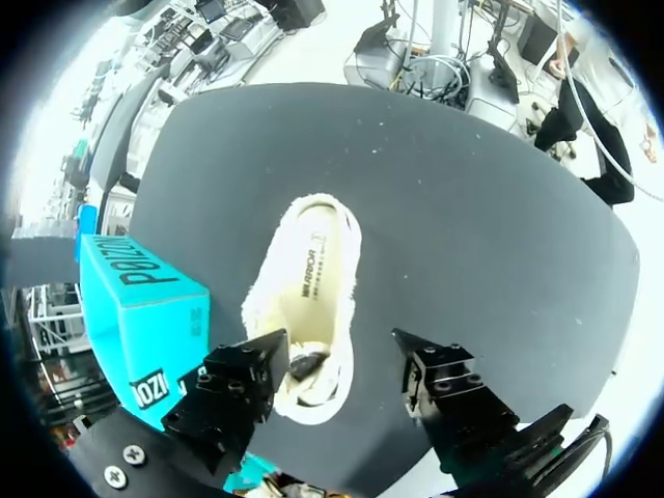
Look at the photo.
farther target (point (443,351), the cream shoe seen at (306,281)) ... cream shoe seen at (306,281)
range point (227,340) to the cream shoe seen at (306,281) (inches) ... 7.0
point-to-point distance point (174,257)–point (435,129) (inches) ... 17.7
camera-to-point (227,340) distance (inches) ... 11.0
point (332,231) depth estimate (inches) ... 8.3
